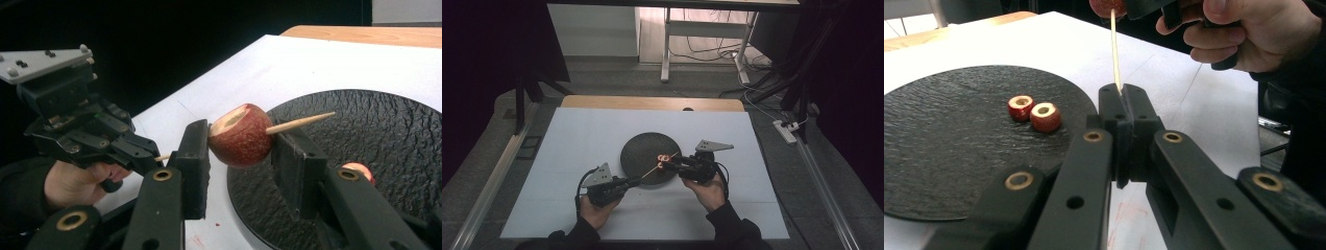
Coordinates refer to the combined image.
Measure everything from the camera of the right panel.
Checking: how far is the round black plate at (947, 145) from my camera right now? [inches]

7.8 in

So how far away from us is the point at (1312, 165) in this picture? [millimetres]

339 mm

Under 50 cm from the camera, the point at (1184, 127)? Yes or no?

yes

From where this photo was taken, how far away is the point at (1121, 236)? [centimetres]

17.0 cm

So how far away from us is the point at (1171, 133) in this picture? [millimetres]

84 mm

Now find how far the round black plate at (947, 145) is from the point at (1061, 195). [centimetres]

19.1 cm

